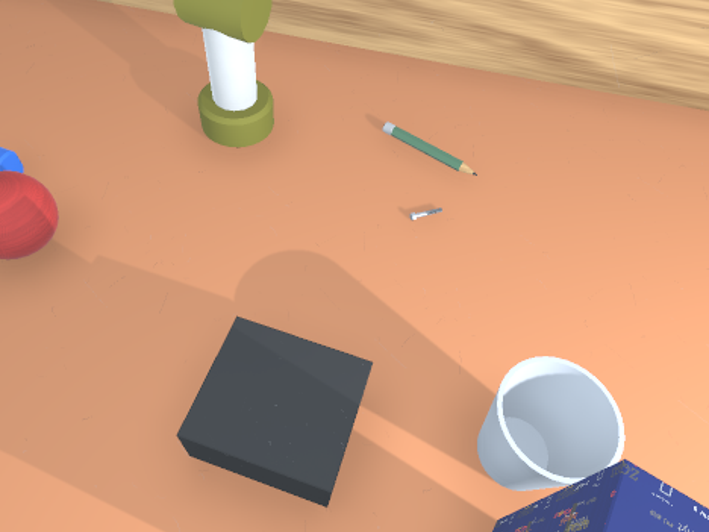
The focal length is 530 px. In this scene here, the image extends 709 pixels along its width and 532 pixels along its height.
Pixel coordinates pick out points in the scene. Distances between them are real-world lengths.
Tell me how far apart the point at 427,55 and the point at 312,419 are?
0.442 metres

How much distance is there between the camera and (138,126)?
0.499m

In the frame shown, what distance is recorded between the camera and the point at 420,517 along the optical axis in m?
0.338

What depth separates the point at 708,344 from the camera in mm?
427

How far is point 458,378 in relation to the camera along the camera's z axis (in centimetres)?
39.1

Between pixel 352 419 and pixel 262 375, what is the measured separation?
0.061 m

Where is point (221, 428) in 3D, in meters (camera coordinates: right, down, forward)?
(-0.077, 0.094, 0.307)

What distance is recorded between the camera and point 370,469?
0.350m

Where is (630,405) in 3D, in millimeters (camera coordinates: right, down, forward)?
(201, 101, 393)

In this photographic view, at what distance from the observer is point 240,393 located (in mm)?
319

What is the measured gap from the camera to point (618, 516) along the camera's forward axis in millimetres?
197

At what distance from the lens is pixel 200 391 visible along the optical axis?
1.042 feet

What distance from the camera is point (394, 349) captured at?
39.9 centimetres

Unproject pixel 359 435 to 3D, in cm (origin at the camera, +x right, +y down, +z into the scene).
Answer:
(0.3, 11.5, 36.1)

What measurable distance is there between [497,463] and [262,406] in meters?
0.146

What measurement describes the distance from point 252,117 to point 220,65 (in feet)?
0.175

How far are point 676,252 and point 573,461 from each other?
0.815 feet
